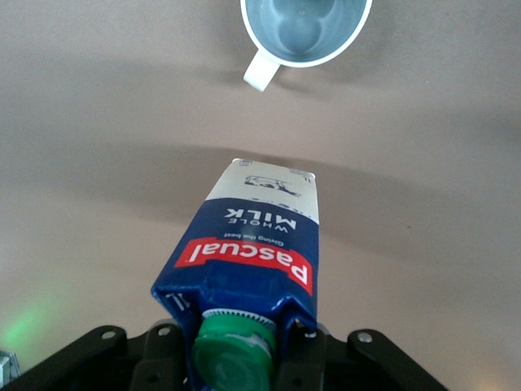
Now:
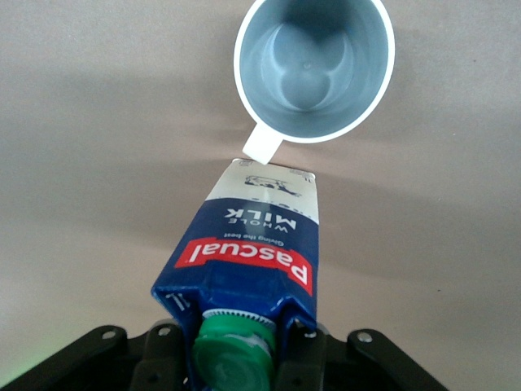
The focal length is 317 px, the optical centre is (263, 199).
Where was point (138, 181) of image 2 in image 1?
[146, 118]
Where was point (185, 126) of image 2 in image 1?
[190, 67]
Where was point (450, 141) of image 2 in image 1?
[424, 87]
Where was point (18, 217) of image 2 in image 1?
[31, 153]
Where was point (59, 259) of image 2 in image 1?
[69, 194]
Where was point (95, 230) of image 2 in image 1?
[104, 165]
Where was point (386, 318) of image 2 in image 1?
[363, 252]
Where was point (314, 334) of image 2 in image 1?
on the gripper
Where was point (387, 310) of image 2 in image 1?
[365, 245]
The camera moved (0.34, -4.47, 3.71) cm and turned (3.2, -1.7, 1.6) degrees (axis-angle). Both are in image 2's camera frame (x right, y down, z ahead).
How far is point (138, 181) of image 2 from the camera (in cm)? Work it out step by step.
Same point in image 1: (146, 118)
Lens distortion: small
Corrected for the turn = (146, 118) rotated by (-3.2, 1.7, -1.6) degrees = (156, 140)
Parallax in y = 140 - 181 = -41 px
Pixels from centre = 140 - 199 = -59 px
Depth = (focal length * move down - pixels from centre * move ahead) / parallax = (317 * (-4.47) - (-59) * 3.71) / (-41) = (-1416.99 - (-218.89)) / (-41) = -1198.1 / (-41) = 29.2 cm
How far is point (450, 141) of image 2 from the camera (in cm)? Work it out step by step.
Same point in image 1: (424, 87)
Lens distortion: small
Corrected for the turn = (424, 87) rotated by (-3.2, 1.7, -1.6) degrees = (430, 100)
Parallax in y = 100 - 141 = -41 px
Pixels from centre = 100 - 199 = -99 px
Depth = (focal length * move down - pixels from centre * move ahead) / parallax = (317 * (-4.47) - (-99) * 3.71) / (-41) = (-1416.99 - (-367.29)) / (-41) = -1049.7 / (-41) = 25.6 cm
